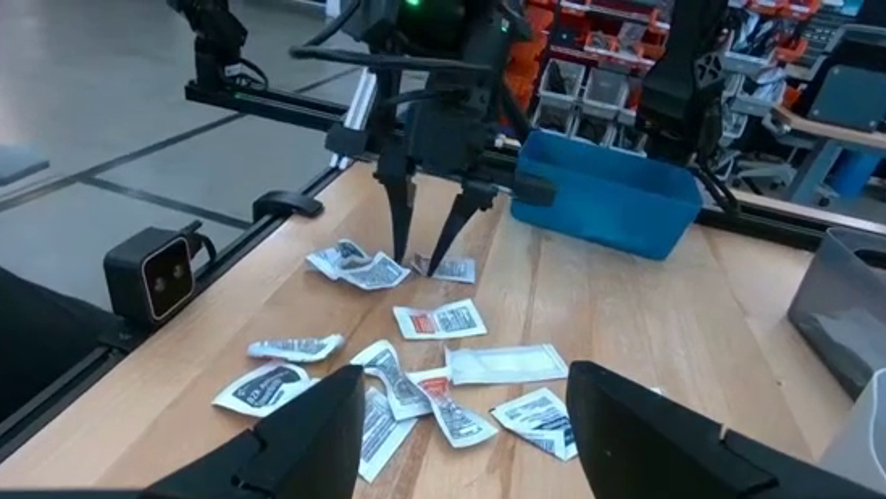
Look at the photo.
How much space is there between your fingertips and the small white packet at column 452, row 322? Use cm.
27.5 centimetres

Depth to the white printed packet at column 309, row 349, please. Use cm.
32.9 centimetres

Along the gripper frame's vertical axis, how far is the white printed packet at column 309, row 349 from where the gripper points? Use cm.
Down 9.5 centimetres

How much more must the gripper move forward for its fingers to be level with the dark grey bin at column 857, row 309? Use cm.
26.5 centimetres

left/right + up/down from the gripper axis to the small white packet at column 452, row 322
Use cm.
Right 1.5 centimetres and down 10.1 centimetres

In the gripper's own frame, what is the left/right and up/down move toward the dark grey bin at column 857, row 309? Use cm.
Right 31.9 centimetres and down 9.5 centimetres

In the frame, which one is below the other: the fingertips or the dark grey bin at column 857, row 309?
The fingertips

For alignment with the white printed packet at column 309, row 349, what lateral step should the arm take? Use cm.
Left 7.8 centimetres

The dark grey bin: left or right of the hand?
Right

